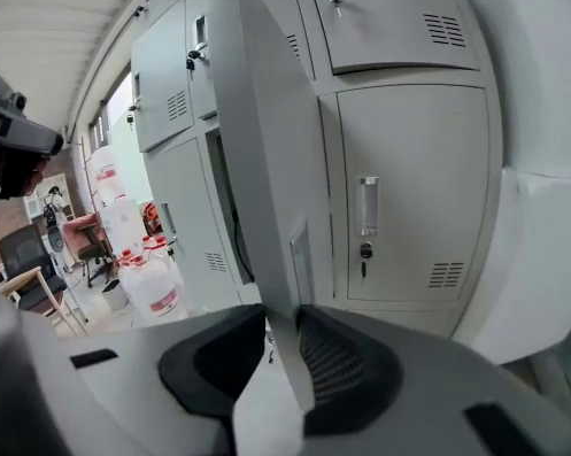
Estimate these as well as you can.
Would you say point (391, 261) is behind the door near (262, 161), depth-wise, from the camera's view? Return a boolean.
True
